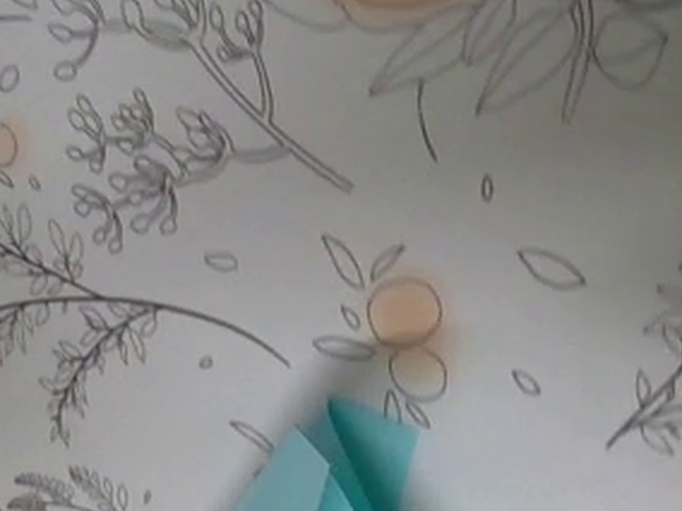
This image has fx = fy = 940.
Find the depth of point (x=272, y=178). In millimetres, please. about 161 millimetres
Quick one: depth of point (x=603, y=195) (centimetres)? about 13.6 centimetres
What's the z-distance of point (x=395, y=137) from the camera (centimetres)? about 14.9 centimetres
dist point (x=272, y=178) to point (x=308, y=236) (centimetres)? about 1.2 centimetres
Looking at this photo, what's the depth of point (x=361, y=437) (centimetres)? about 15.9 centimetres
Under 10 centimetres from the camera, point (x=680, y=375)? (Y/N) N
